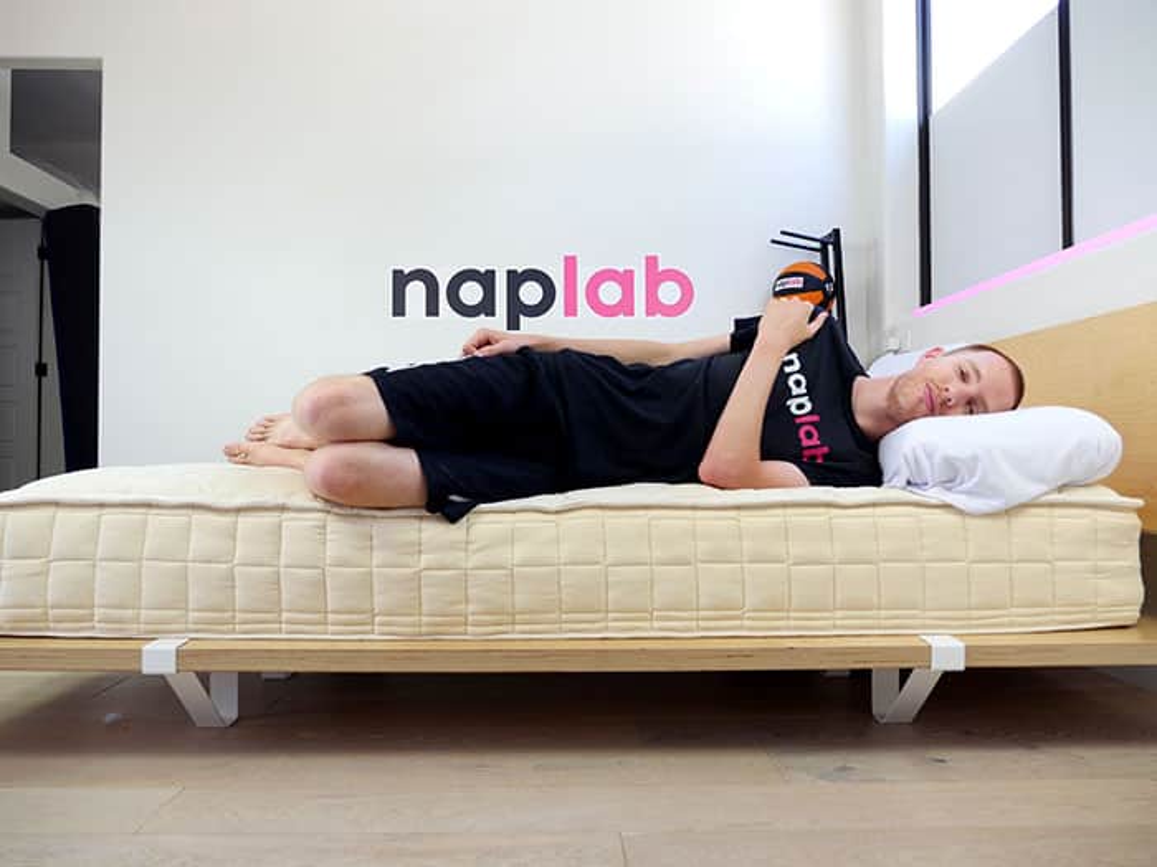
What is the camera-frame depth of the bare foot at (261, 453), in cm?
186.0
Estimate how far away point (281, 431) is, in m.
1.792
